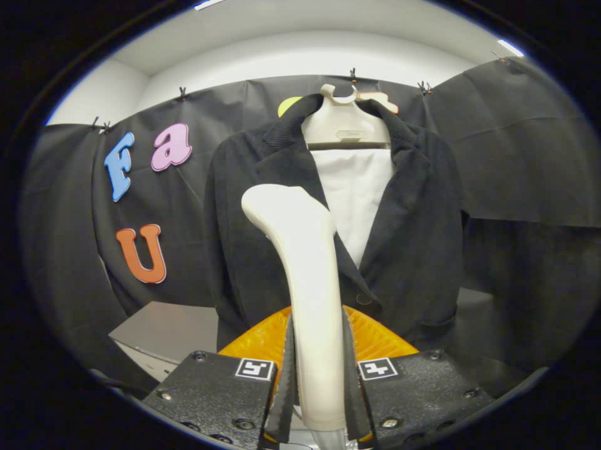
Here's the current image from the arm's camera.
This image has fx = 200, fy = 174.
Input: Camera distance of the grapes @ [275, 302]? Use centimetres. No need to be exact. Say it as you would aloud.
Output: not visible
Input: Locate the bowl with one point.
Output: not in the image
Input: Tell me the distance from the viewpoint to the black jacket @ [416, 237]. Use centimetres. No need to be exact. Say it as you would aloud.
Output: twenty-three centimetres
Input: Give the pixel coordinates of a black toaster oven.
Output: not in this picture
